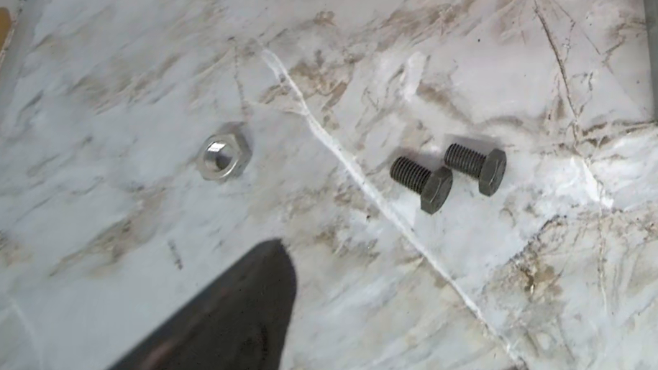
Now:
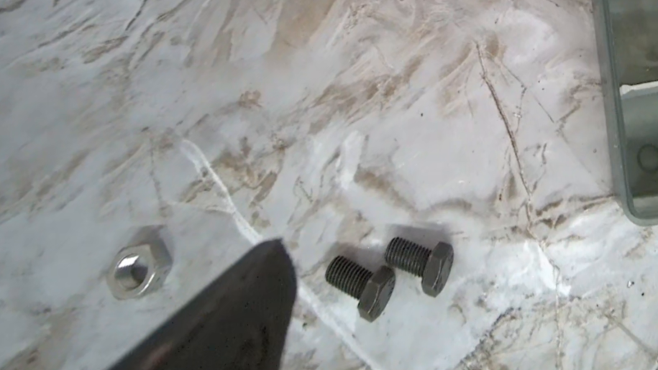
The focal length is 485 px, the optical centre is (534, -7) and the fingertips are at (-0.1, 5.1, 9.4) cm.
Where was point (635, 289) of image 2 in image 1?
out of view
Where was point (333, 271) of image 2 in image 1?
[396, 168]
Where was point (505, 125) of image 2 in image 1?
[555, 54]
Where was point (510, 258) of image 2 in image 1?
[557, 171]
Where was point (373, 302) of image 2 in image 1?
[435, 193]
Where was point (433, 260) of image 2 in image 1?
[489, 163]
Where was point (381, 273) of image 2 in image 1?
[441, 171]
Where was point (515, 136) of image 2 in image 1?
[564, 64]
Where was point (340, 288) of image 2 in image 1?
[403, 183]
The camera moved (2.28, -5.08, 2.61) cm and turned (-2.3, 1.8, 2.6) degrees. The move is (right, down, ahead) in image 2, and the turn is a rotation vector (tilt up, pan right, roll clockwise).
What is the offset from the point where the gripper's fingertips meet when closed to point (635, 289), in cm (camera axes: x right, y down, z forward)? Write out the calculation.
Match in image 1: out of view, so can't triangulate
Depth by eye ≈ 27.0 cm
Right of the camera ≈ 5.6 cm
Down from the camera ≈ 15.4 cm
From the fingertips = (right, down, depth) - fingertips = (5.6, 15.4, 27.0) - (-0.1, 5.1, 9.4) = (5.7, 10.3, 17.6) cm
Between the fingers? no
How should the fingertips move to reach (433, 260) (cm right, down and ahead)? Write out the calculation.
Match in image 1: (489, 163)
Lens distortion: small
Corrected for the turn = (489, 163) rotated by (2.3, -1.8, -2.6) degrees = (482, 144)
Shift in y = 144 - 260 = -116 px
Pixels from centre = 144 - (-7) = 151 px
Depth = (focal length × move down - pixels from centre × move ahead) / shift = (485 × (-5.08) - 151 × 2.61) / (-116) = (-2463.8 - 394.11) / (-116) = -2857.91 / (-116) = 24.6 cm
Right of the camera ≈ -5.1 cm
Down from the camera ≈ 12.6 cm
From the fingertips = (right, down, depth) - fingertips = (-5.1, 12.6, 24.6) - (-0.1, 5.1, 9.4) = (-5.0, 7.5, 15.2) cm
Between the fingers? no
